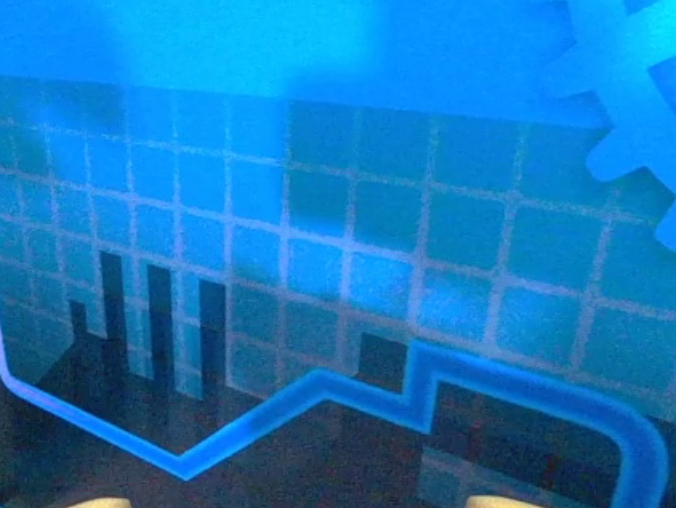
Looking at this photo, is the spot at column 21, row 124 or the spot at column 476, row 369 farther from where the picture was taken?
=> spot at column 21, row 124
What is the depth value of the spot at column 635, row 108, in mm? Just the number.
=> 240
Does the gap between the lens and the spot at column 28, row 186 exceed 300 mm? (yes/no)
=> yes
How much farther than the spot at column 401, row 82 is the spot at column 7, row 233 from the camera, in mm? Just the number.
=> 173
Let me know the depth of the spot at column 535, row 52. I need it in mm. Just the number.
=> 251
In the actual world, the spot at column 635, row 108 is how far from the spot at column 7, row 233, in mm? Just the number.
=> 416
